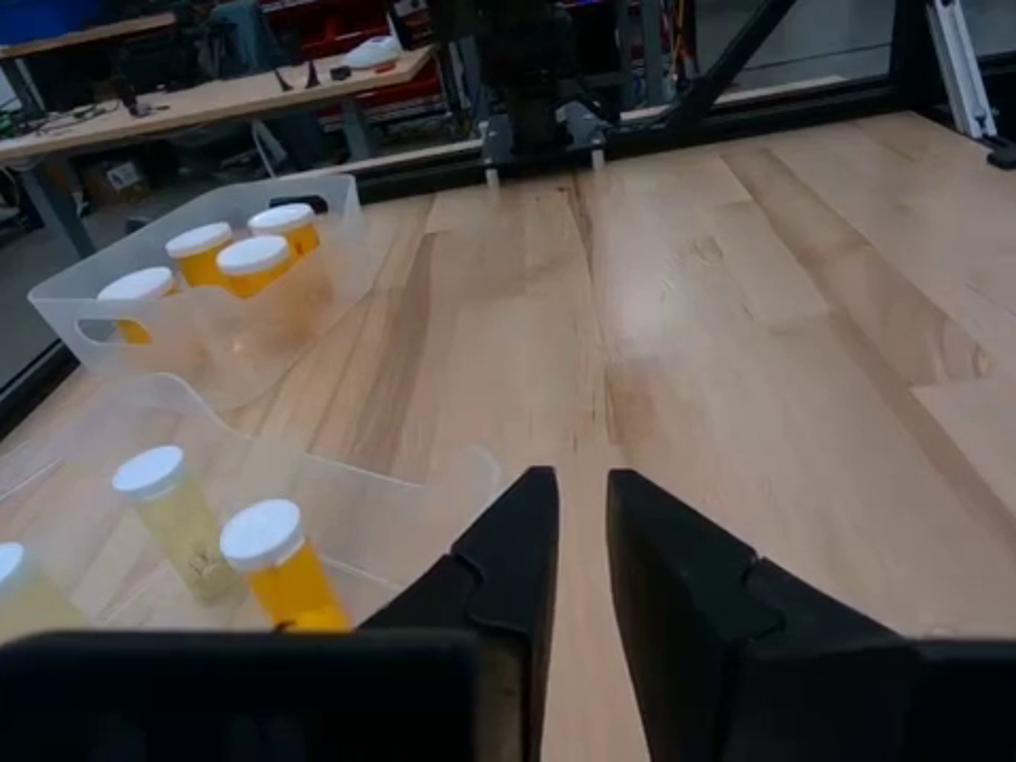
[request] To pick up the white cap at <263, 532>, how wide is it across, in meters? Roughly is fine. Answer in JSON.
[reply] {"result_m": 0.03}
